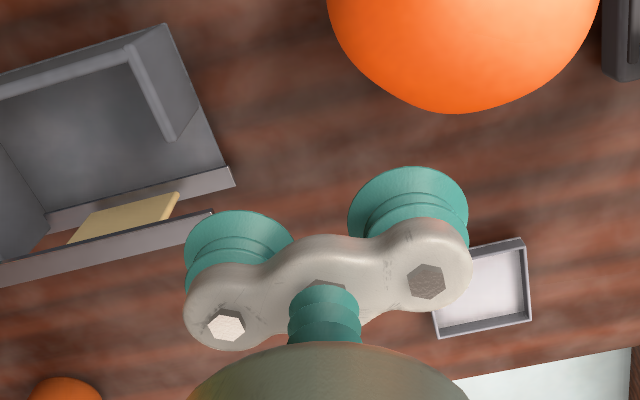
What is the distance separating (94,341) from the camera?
1.526 ft

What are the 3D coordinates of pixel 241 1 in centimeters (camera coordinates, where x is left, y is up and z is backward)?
(5.2, 13.1, -31.3)

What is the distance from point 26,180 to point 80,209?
4.6 centimetres

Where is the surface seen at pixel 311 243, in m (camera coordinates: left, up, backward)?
(0.002, -0.010, -0.110)

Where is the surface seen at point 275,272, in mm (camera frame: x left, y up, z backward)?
(10, -17, -109)

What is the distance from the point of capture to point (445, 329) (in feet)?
1.455

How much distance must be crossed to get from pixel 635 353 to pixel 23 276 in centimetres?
169.5

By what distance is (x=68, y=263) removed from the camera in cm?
31.8

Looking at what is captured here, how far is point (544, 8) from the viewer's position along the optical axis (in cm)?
19.4

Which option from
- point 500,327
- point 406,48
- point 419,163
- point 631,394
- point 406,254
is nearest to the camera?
point 406,254

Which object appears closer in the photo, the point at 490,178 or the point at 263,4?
the point at 263,4

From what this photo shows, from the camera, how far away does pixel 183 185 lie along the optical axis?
0.364 m

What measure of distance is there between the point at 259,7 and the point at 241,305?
10.02 inches

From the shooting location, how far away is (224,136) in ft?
1.181

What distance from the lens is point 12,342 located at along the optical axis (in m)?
0.465

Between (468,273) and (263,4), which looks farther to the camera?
(263,4)

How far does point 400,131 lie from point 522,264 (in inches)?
6.27

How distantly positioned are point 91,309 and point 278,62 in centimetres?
29.3

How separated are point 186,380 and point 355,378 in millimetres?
484

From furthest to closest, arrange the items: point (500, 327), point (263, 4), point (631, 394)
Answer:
1. point (631, 394)
2. point (500, 327)
3. point (263, 4)

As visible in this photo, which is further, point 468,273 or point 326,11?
point 326,11

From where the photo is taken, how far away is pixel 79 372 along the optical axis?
48.7 cm

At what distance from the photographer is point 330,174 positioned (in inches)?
14.82
